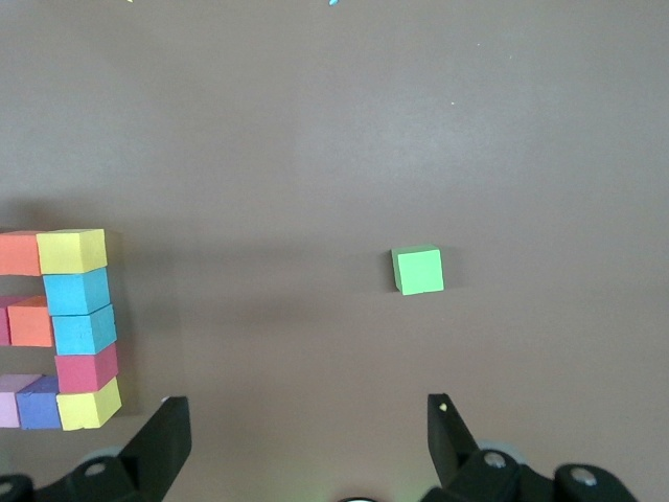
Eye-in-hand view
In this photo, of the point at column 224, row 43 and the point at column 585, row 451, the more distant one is the point at column 585, row 451.
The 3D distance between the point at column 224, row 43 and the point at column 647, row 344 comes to 79.4 centimeters.
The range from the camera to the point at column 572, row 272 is 61.9 centimeters.
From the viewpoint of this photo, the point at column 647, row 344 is 63.6 centimeters away.
